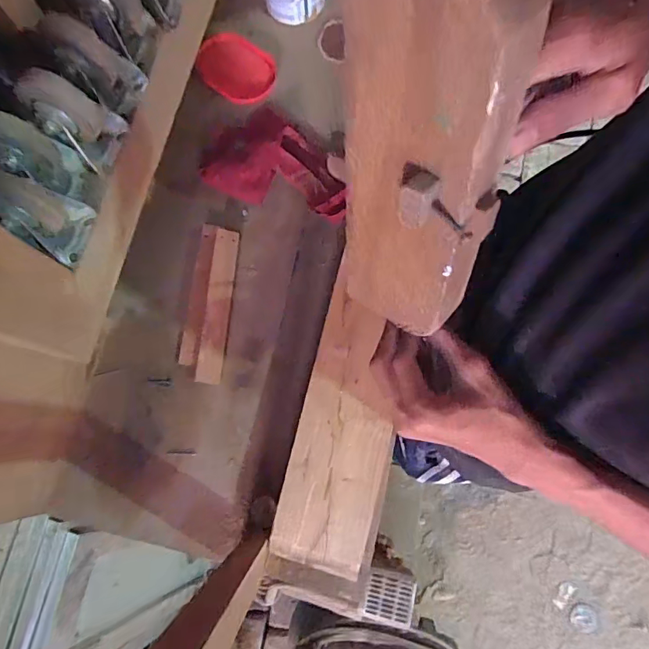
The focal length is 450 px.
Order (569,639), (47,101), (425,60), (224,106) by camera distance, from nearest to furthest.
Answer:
1. (425,60)
2. (47,101)
3. (224,106)
4. (569,639)

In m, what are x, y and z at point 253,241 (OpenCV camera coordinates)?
(-0.111, -0.128, 0.696)

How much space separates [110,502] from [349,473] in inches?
12.91

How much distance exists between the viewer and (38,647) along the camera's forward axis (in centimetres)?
64.2

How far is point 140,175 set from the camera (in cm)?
55.7

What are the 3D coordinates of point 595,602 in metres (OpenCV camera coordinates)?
(0.792, 0.817, 1.322)

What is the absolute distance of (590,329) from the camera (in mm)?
283

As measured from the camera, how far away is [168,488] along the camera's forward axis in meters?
0.598

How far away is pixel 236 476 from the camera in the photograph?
23.80 inches

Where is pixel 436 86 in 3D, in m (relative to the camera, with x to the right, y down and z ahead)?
(0.043, -0.092, 0.179)

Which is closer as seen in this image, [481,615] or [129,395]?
[129,395]

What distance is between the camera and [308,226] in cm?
70.3

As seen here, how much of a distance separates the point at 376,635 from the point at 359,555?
706mm

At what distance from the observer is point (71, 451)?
1.958 feet

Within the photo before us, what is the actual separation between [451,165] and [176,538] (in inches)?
22.90

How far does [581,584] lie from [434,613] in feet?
1.464

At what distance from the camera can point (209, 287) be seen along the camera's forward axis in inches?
25.96

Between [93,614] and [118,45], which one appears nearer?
[118,45]

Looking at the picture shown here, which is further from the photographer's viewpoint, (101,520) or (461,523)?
(461,523)

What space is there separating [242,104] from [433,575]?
134.0 centimetres

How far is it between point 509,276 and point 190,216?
518 millimetres

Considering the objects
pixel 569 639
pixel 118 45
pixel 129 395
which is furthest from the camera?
pixel 569 639

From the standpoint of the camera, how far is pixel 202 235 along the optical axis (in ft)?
2.297
